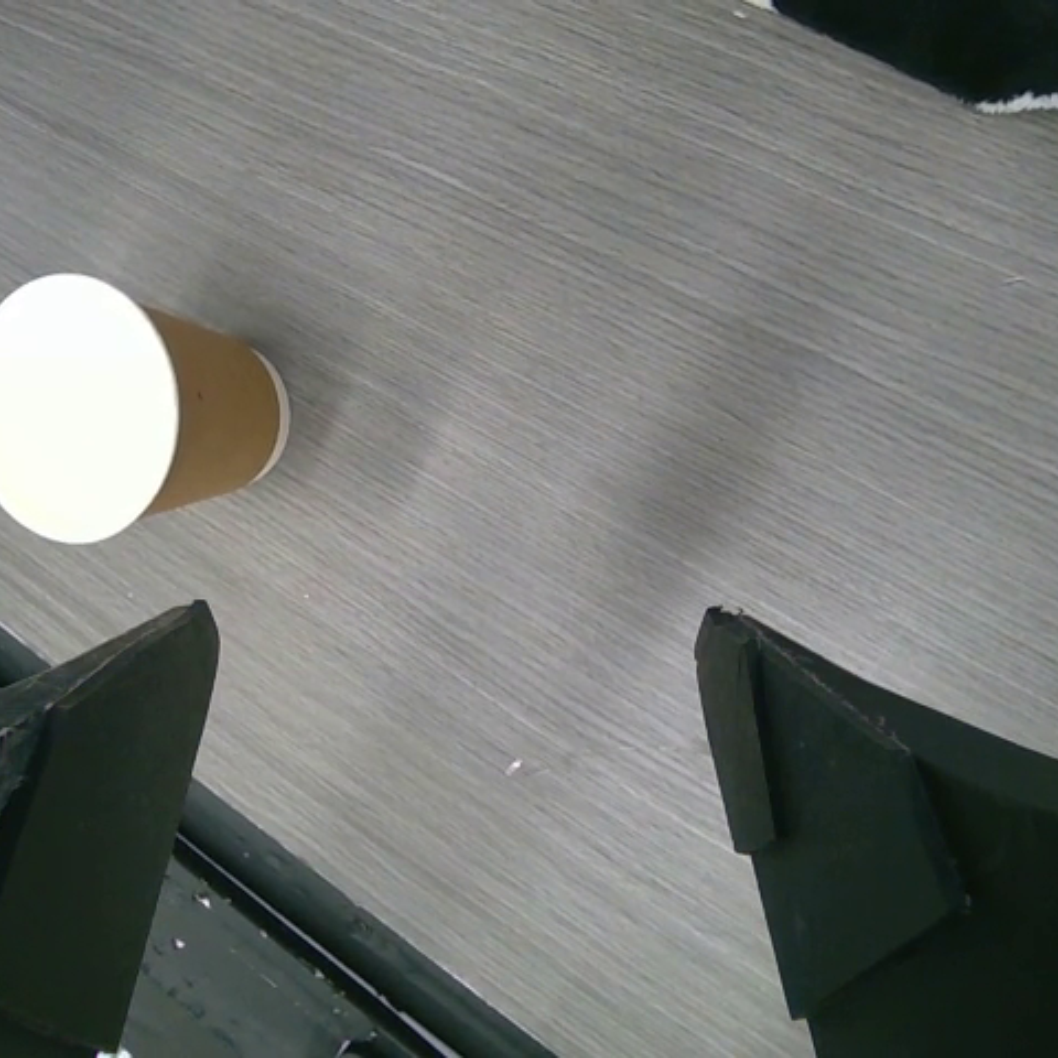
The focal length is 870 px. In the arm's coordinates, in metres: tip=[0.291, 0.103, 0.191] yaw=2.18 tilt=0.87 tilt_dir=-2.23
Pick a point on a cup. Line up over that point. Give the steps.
Cup: at (113, 413)
Going straight down, the gripper lands at: (626, 550)
Gap right in the image ~ -0.150 m
Gap up in the image ~ 0.046 m
Image right, in the arm's axes = (cos(yaw), sin(yaw)) = (cos(2.18), sin(2.18)) = (-0.572, 0.820)
Image up, in the arm's axes = (-sin(yaw), cos(yaw)) = (-0.820, -0.572)
Move = gap right * image right + gap up * image up = -0.150 * (-0.572, 0.820) + 0.046 * (-0.820, -0.572) = (0.048, -0.149) m
Goal = tip + move = (0.291, 0.103) + (0.048, -0.149) = (0.339, -0.046) m
Length of the move = sqrt(0.048**2 + (-0.149)**2) = 0.157 m
Lined up before the move (within 0.02 m)? 0.157 >= 0.02, so no
